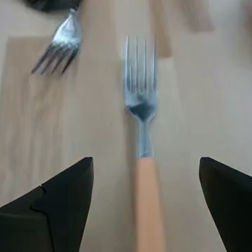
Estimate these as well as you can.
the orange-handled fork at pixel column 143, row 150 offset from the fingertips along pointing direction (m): 0.04
